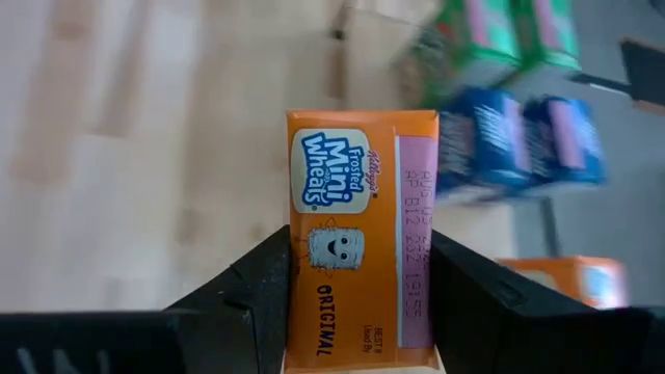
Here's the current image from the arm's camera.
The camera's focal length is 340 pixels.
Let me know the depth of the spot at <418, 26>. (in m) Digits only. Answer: 0.401
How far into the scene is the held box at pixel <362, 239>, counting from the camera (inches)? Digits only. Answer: 3.4
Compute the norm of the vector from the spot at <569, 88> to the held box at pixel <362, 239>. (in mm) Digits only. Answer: 2226
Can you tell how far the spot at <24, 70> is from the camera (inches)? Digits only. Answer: 11.9
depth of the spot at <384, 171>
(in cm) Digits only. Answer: 8.7
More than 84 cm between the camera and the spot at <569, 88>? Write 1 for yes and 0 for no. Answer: 1
